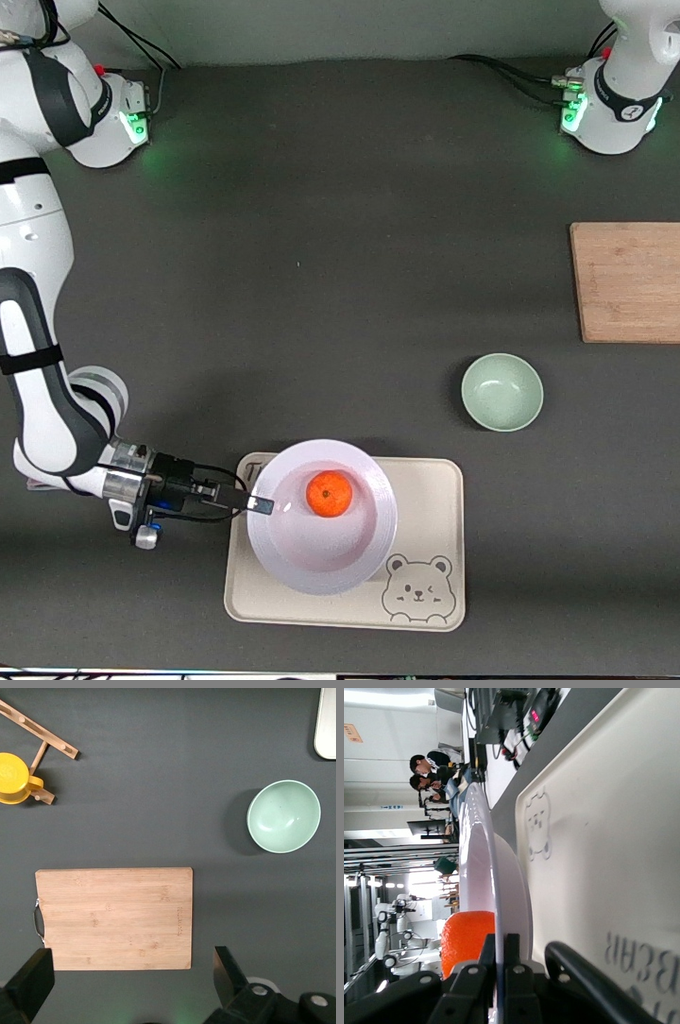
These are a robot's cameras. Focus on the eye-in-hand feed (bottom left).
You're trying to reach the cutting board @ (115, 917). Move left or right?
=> left
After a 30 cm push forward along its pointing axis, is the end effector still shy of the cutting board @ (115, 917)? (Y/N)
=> Y
